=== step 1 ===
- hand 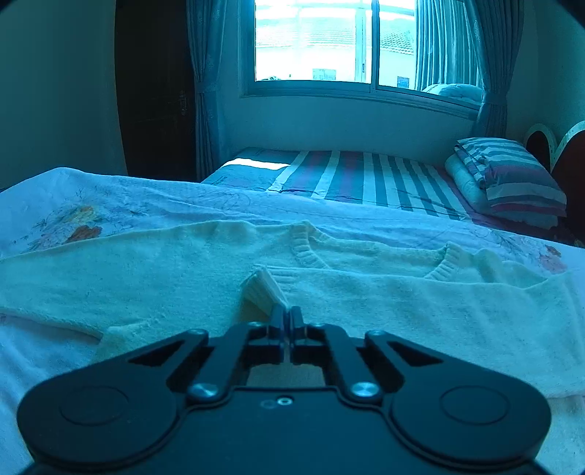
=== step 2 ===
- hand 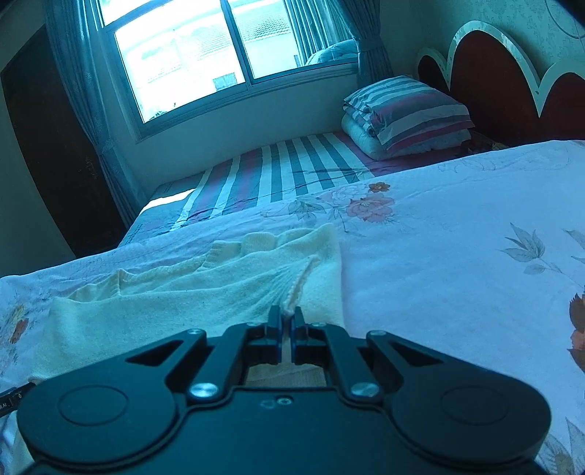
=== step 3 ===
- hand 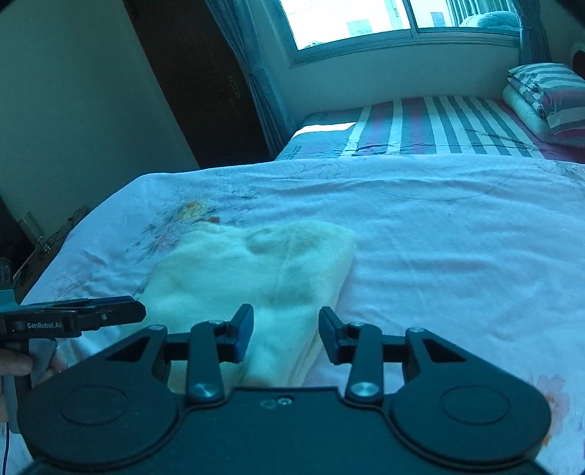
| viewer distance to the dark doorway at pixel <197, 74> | 1.75 meters |
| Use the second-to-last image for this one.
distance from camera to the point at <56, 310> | 0.30 meters |
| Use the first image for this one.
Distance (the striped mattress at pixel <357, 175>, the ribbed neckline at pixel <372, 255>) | 1.18 meters |
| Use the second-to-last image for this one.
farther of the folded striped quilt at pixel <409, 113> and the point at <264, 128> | the point at <264, 128> |
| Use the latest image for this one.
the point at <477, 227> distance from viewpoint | 0.22 meters |
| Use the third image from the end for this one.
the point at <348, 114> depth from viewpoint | 1.57 meters |
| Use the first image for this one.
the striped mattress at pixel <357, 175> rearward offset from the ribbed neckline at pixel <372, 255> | 1.08 meters |
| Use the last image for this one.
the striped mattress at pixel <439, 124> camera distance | 1.05 meters |
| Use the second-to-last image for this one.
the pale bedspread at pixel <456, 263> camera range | 0.20 meters |
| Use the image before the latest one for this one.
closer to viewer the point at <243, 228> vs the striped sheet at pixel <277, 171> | the point at <243, 228> |
